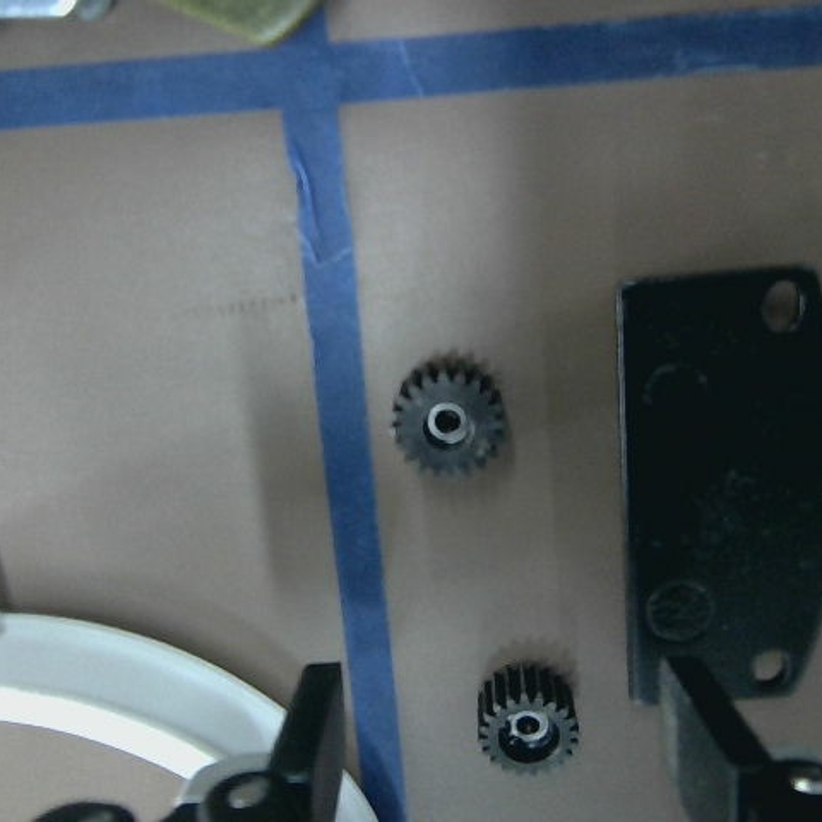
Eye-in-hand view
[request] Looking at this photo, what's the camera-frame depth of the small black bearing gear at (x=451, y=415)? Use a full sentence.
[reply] In camera coordinates, the small black bearing gear at (x=451, y=415) has a depth of 15 centimeters.
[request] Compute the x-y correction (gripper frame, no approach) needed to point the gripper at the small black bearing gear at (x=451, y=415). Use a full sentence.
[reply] You point straight at the small black bearing gear at (x=451, y=415) after moving 1 centimeter left and 6 centimeters up.
